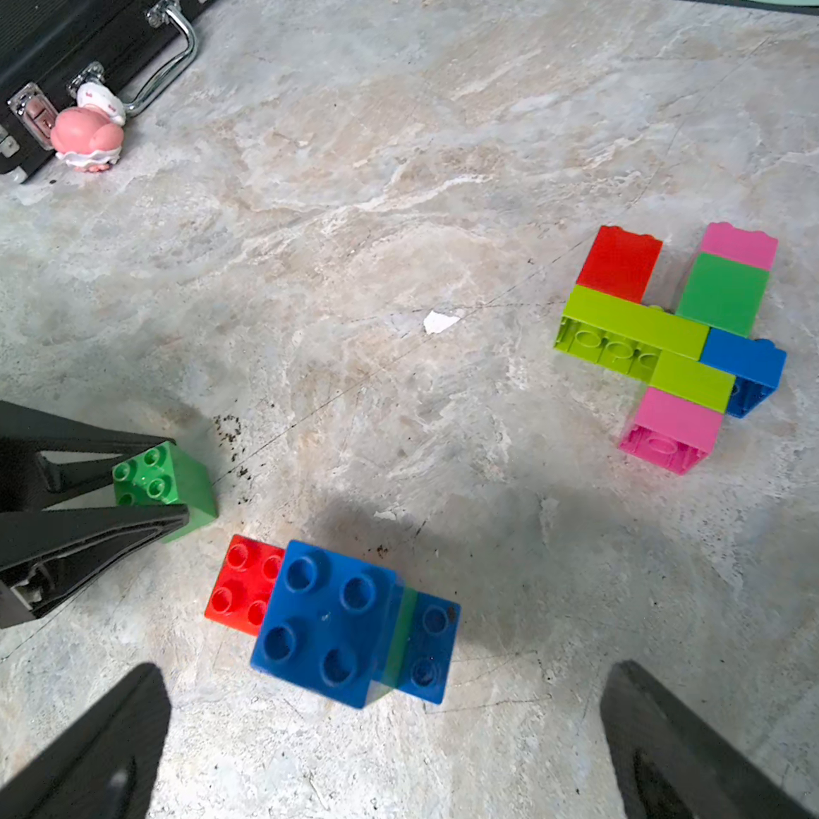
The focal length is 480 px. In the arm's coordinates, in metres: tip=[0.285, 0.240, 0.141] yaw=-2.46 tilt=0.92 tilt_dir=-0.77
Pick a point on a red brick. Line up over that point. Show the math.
Red brick: pixel (243, 582)
Going straight down, the gripper lands at: (411, 678)
Offset right in the picture ≈ -0.066 m
Offset up in the picture ≈ 0.031 m
Picture right, in the arm's axes = (cos(yaw), sin(yaw)) = (cos(-2.46), sin(-2.46)) = (-0.777, -0.630)
Picture up, in the arm's axes = (-sin(yaw), cos(yaw)) = (0.630, -0.777)
Move = offset right × picture right + offset up × picture up = -0.066 × (-0.777, -0.630) + 0.031 × (0.630, -0.777) = (0.071, 0.017) m
Goal = tip + move = (0.285, 0.240) + (0.071, 0.017) = (0.356, 0.257) m
Distance to move = √(0.071² + 0.017²) = 0.073 m
Lined up to begin with (within 0.02 m)? 0.073 ≥ 0.02, so no
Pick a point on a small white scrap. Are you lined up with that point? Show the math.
Small white scrap: pixel (441, 319)
Going straight down, the gripper lands at: (411, 678)
Offset right in the picture ≈ 0.019 m
Offset up in the picture ≈ 0.183 m
Picture right, in the arm's axes = (cos(yaw), sin(yaw)) = (cos(-2.46), sin(-2.46)) = (-0.777, -0.630)
Picture up, in the arm's axes = (-sin(yaw), cos(yaw)) = (0.630, -0.777)
Move = offset right × picture right + offset up × picture up = 0.019 × (-0.777, -0.630) + 0.183 × (0.630, -0.777) = (0.101, -0.154) m
Goal = tip + move = (0.285, 0.240) + (0.101, -0.154) = (0.386, 0.086) m
Distance to move = √(0.101² + (-0.154)²) = 0.184 m
Lined up (within 0.02 m)? 0.184 ≥ 0.02, so no
